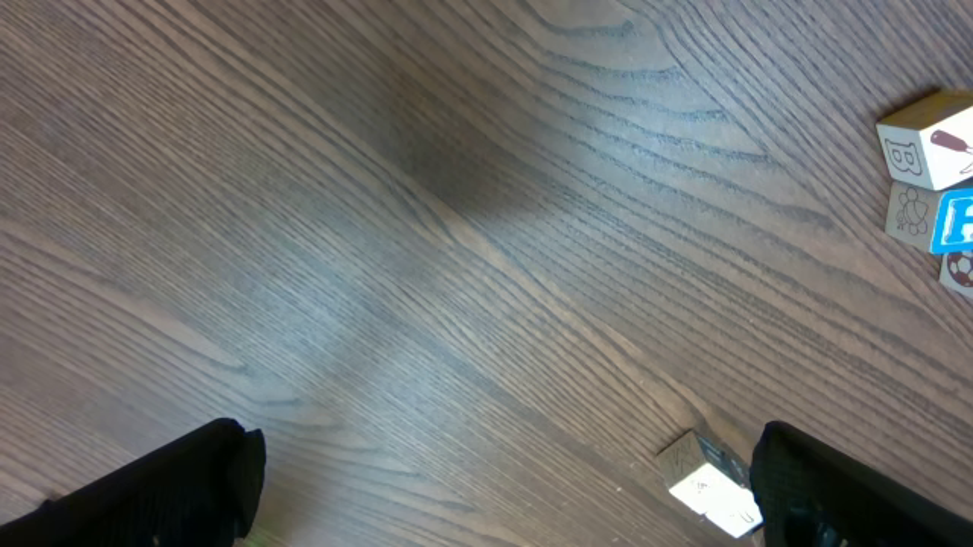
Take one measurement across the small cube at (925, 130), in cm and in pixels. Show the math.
True span: about 4.0 cm
Edges: (925, 99), (925, 187)
Apparent span = 187 - 99 = 88 px
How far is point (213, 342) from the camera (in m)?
0.299
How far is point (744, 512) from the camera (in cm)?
29.3
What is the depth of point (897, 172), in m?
0.233
